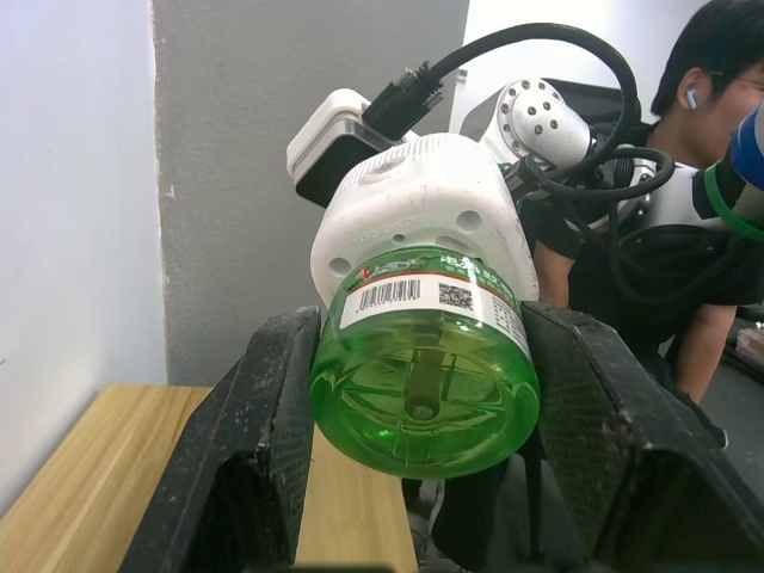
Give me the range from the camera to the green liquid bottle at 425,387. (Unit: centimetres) 8.3
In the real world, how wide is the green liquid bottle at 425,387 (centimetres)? 3.8
